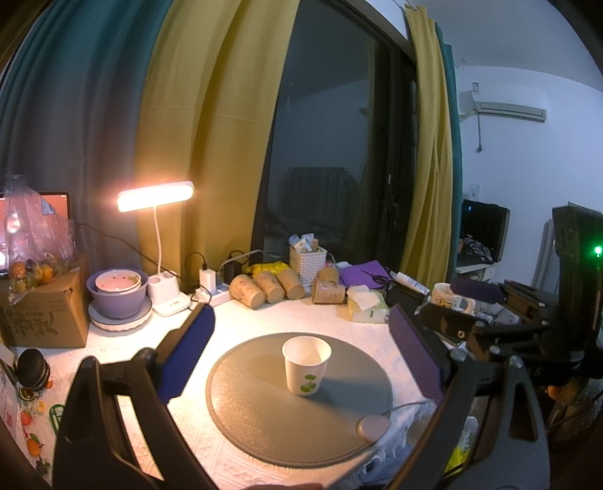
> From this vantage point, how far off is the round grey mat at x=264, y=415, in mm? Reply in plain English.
The range from the camera to the round grey mat at x=264, y=415 is 266 millimetres.
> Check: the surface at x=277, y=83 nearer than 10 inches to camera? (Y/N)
N
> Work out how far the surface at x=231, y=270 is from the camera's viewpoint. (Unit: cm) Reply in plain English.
From the lens, the surface at x=231, y=270 is about 63.0 centimetres away.
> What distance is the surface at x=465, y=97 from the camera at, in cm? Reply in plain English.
From where the picture was taken, the surface at x=465, y=97 is about 158.9 centimetres away.
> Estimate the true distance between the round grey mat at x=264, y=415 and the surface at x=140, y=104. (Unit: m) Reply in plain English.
The estimated distance from the surface at x=140, y=104 to the round grey mat at x=264, y=415 is 0.642 metres.
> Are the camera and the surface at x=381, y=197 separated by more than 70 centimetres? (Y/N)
Y
